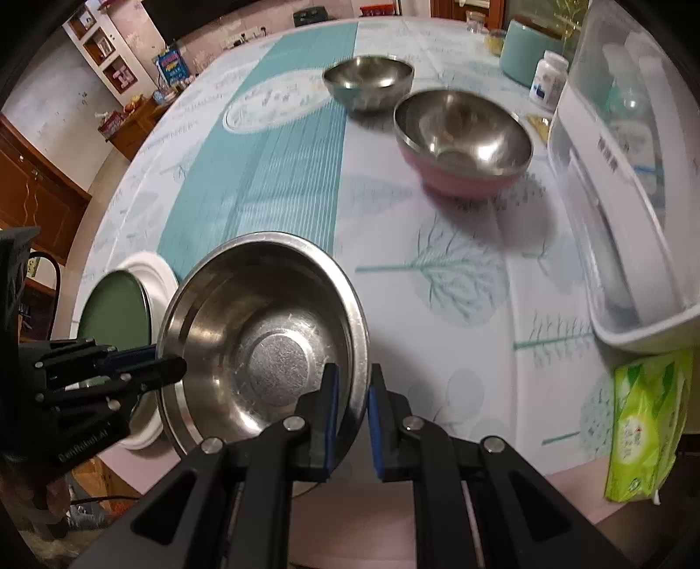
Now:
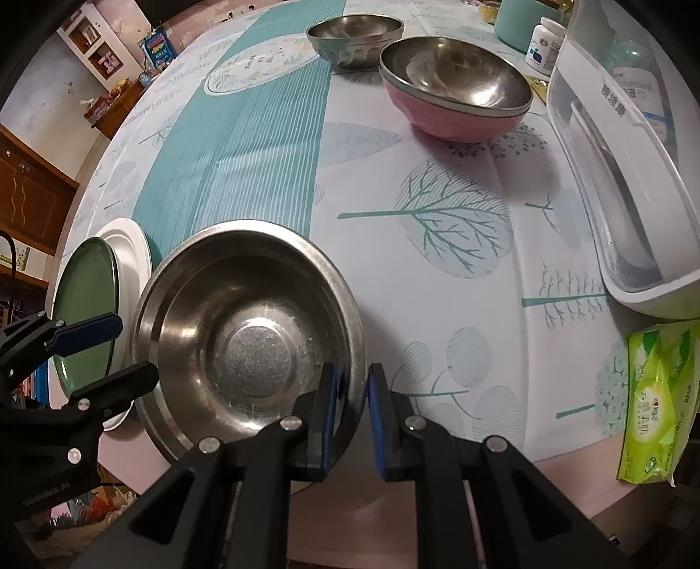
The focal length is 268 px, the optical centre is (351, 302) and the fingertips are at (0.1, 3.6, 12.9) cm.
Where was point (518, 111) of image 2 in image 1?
[520, 169]
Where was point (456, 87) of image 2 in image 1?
[463, 140]
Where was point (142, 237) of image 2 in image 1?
[170, 274]
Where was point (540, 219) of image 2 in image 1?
[534, 268]
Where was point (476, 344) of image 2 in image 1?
[471, 382]
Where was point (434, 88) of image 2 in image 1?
[442, 143]
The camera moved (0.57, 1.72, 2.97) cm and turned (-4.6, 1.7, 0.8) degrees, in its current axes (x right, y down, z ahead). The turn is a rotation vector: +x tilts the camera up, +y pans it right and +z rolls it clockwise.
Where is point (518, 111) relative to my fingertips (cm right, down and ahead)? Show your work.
In image 1: (520, 169)
Lens distortion: too large to triangulate
Depth ~ 11.8 cm
Right of the camera ~ 11.2 cm
Down from the camera ~ -12.7 cm
Offset = (right, down, depth) - fingertips = (11.2, -12.7, 11.8) - (0.1, 3.6, 12.9) = (11.1, -16.3, -1.1) cm
Is that point where the fingertips would close? no
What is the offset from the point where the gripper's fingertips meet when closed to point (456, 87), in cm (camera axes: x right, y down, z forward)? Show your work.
In image 1: (463, 140)
Lens distortion: too large to triangulate
Depth ~ 15.8 cm
Right of the camera ~ 8.9 cm
Down from the camera ~ -18.1 cm
Offset = (right, down, depth) - fingertips = (8.9, -18.1, 15.8) - (0.1, 3.6, 12.9) = (8.8, -21.7, 2.9) cm
Is that point where the fingertips would close? no
